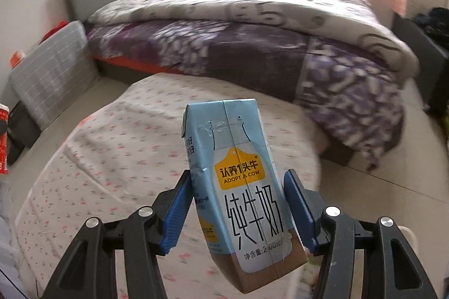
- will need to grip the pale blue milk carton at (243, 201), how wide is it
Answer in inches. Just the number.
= 1.9
